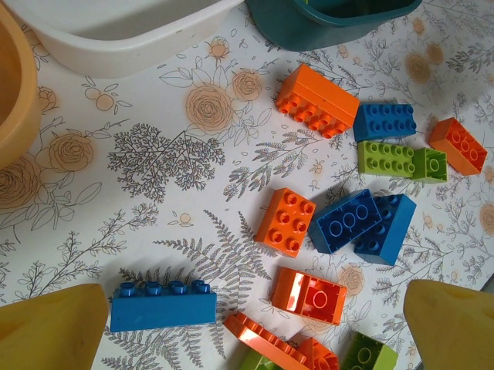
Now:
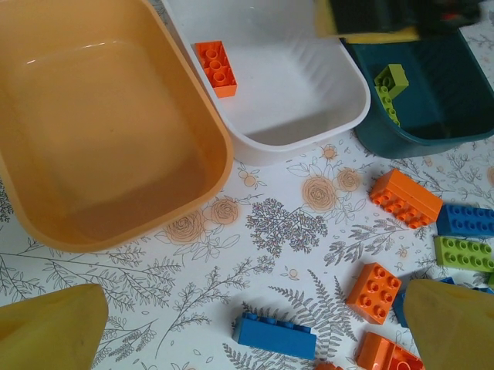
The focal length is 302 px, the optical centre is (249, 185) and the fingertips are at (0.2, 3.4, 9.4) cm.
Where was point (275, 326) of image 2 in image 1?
[160, 297]
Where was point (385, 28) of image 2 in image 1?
out of view
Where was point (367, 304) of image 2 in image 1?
[277, 239]
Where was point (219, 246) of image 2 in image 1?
[72, 203]
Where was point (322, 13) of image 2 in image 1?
out of view
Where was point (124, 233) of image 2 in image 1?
out of view
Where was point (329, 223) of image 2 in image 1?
[226, 147]
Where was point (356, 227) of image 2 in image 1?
[261, 145]
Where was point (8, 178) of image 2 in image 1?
out of view
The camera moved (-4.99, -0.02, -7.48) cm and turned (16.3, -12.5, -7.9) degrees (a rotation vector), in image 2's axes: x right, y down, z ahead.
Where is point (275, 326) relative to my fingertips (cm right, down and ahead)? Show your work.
Same point in image 1: (160, 297)
Lens distortion: small
With the camera's turn undone = (160, 297) rotated by (-16.3, 12.5, 7.9) degrees = (198, 389)
Parallax in x = 198 - 275 = -77 px
Pixels from centre = 198 - 249 = -51 px
Depth = (focal length * move right - pixels from centre * move ahead) / parallax = (302 * (-4.99) - (-51) * (-7.48)) / (-77) = (-1506.98 - 381.48) / (-77) = -1888.46 / (-77) = 24.5 cm
Right of the camera: about 2.1 cm
Down from the camera: about 11.6 cm
From the fingertips = (right, down, depth) - fingertips = (2.1, 11.6, 24.5) - (0.2, 3.4, 9.4) = (1.9, 8.2, 15.1) cm
If I closed now, would that point be between the fingertips? no
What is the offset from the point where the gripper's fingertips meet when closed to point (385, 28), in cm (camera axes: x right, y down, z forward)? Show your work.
Same point in image 1: out of view, so can't triangulate
Depth by eye: about 18.9 cm
Right of the camera: about 8.6 cm
Down from the camera: about -10.0 cm
From the fingertips = (right, down, depth) - fingertips = (8.6, -10.0, 18.9) - (0.2, 3.4, 9.4) = (8.4, -13.4, 9.5) cm
If I closed now, would that point be between the fingertips? no
